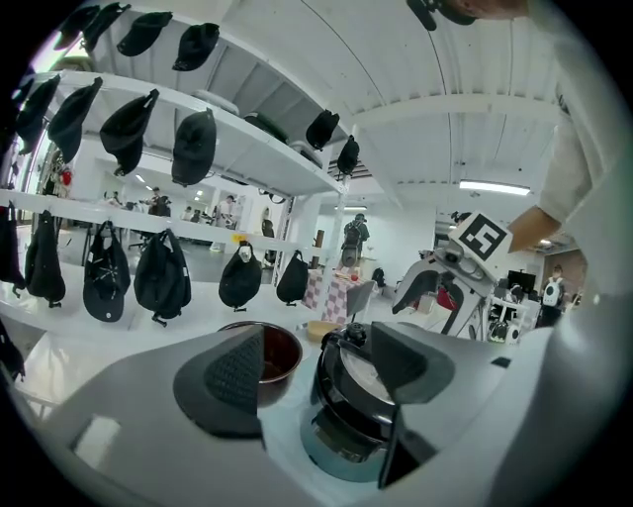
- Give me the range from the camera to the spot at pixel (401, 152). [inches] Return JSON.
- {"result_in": 83.2}
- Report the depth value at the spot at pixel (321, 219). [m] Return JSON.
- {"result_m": 5.208}
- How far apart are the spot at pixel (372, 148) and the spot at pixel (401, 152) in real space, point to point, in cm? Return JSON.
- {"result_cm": 51.7}
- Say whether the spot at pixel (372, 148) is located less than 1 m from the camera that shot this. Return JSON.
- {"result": false}
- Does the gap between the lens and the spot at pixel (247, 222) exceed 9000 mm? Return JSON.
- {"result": false}
